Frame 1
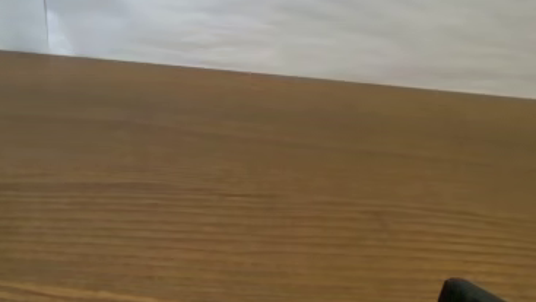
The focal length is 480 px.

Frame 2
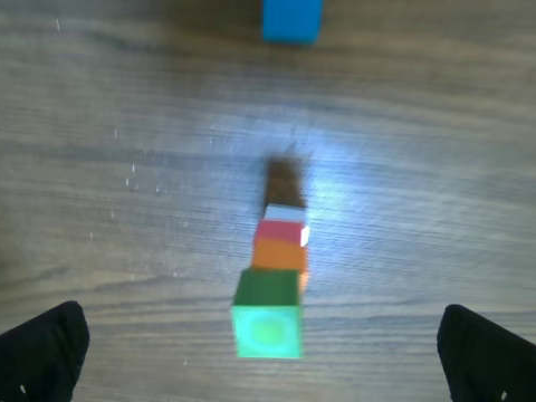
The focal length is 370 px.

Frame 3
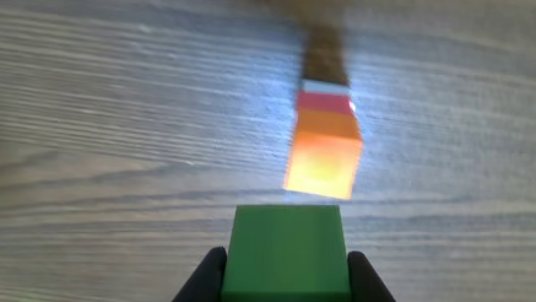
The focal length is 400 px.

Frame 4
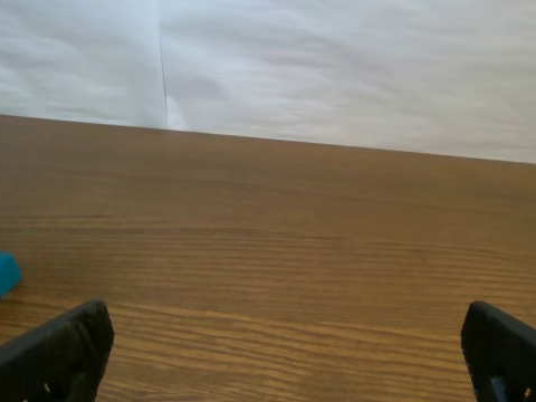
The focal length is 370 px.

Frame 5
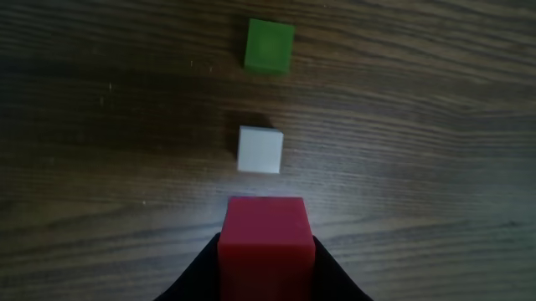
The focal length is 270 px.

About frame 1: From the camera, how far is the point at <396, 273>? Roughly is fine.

360 mm

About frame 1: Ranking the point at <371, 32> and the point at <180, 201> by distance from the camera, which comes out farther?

the point at <371, 32>

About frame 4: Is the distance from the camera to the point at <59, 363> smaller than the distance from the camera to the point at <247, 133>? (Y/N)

Y

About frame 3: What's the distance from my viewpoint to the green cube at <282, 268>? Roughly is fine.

85 mm

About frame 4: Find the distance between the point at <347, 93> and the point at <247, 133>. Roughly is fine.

179 mm

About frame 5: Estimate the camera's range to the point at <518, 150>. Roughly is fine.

220 mm

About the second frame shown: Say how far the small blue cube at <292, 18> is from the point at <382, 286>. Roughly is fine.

178 mm

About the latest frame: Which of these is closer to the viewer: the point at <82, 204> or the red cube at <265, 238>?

the red cube at <265, 238>

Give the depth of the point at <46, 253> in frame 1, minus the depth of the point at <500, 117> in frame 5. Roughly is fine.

106 mm

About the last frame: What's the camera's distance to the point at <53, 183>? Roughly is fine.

181 mm

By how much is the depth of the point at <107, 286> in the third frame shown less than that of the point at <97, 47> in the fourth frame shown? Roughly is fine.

279 mm

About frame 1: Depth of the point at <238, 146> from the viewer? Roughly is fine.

475 mm

